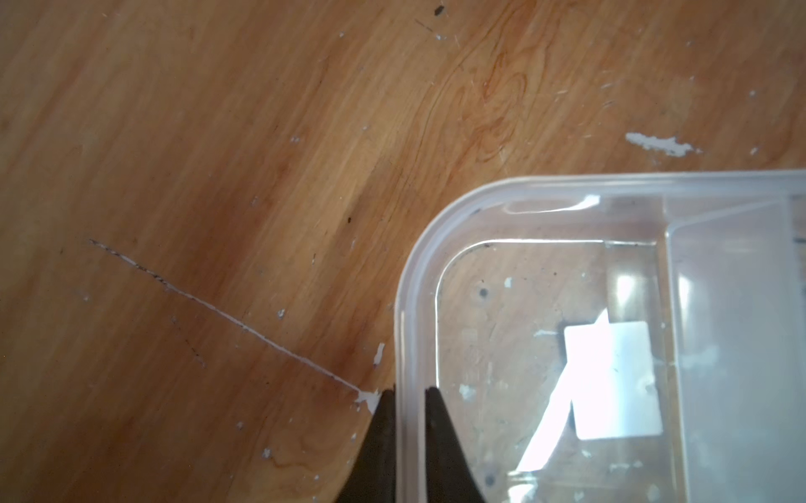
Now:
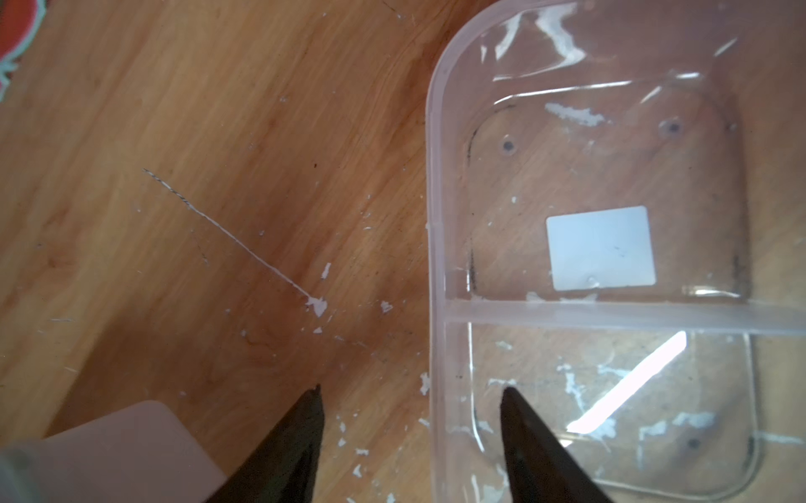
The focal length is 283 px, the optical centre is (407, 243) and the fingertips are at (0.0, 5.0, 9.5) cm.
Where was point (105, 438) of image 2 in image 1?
out of view
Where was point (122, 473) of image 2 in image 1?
out of view
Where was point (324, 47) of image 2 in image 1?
[346, 73]
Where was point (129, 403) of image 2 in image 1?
out of view
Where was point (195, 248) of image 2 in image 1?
[182, 343]
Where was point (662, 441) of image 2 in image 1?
out of view
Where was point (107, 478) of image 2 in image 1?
out of view
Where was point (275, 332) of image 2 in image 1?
[314, 445]
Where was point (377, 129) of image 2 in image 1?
[427, 171]
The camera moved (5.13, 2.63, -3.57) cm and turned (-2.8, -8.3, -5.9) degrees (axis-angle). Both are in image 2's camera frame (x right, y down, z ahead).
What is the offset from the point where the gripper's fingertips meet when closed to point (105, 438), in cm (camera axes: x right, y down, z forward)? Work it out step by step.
Same point in image 1: out of view, so can't triangulate
Depth by eye ≈ 15.6 cm
Right of the camera ≈ -16.7 cm
Down from the camera ≈ 10.1 cm
Offset = (right, down, depth) - fingertips = (-16.7, 10.1, 15.6) - (0.0, 5.0, 9.5) = (-16.7, 5.1, 6.1) cm
Would closing now pinch that exact spot? no
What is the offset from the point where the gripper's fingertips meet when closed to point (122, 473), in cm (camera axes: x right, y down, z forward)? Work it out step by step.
Same point in image 1: out of view, so can't triangulate
Depth by eye ≈ 14.6 cm
Right of the camera ≈ -14.8 cm
Down from the camera ≈ 11.2 cm
Offset = (right, down, depth) - fingertips = (-14.8, 11.2, 14.6) - (0.0, 5.0, 9.5) = (-14.8, 6.2, 5.1) cm
Would closing now pinch that exact spot? no
